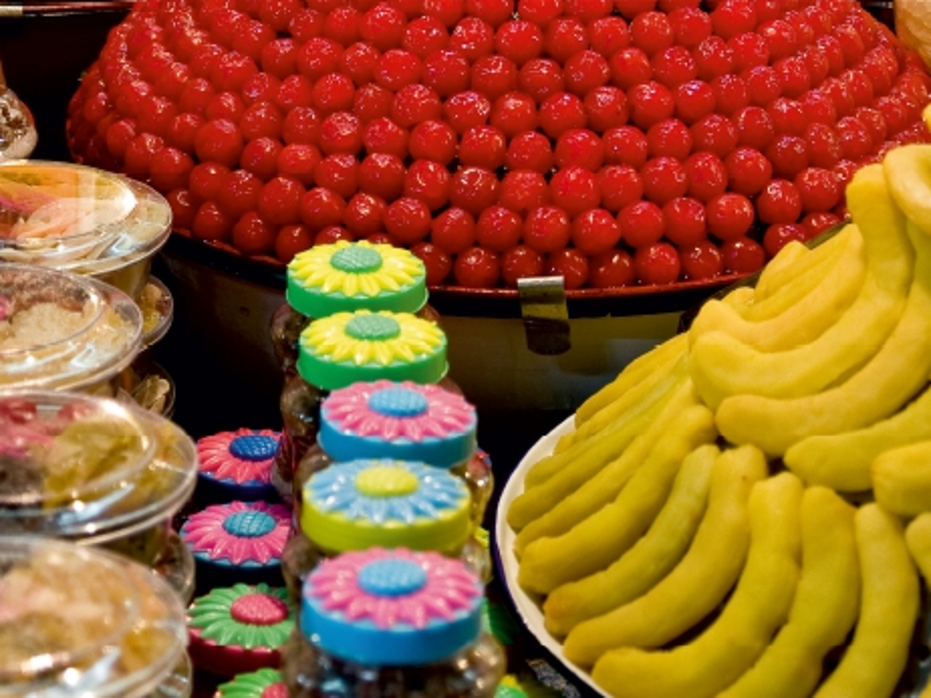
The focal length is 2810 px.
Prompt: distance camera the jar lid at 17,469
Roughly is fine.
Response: I'd estimate 1011 millimetres.

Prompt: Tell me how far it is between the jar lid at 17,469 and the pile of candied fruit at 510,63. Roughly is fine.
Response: Roughly 372 millimetres.

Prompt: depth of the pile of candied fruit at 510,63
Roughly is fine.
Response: Approximately 1291 millimetres.

